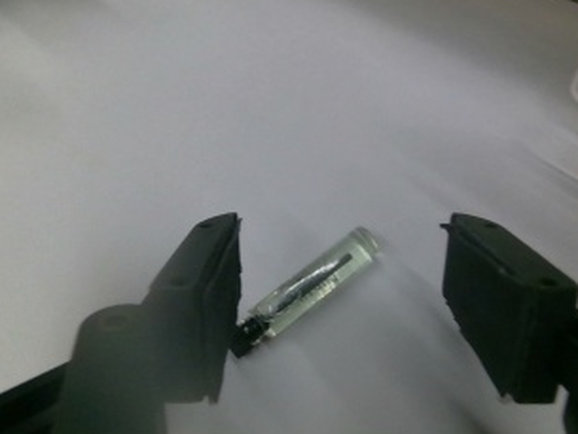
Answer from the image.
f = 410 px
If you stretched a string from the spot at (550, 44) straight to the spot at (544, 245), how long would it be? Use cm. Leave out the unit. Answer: 10.1
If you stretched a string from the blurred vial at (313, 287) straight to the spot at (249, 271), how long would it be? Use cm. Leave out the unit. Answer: 2.3
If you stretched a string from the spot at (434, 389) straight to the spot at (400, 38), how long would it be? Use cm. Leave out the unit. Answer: 15.2
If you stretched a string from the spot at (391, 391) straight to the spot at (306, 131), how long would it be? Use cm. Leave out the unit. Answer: 9.9
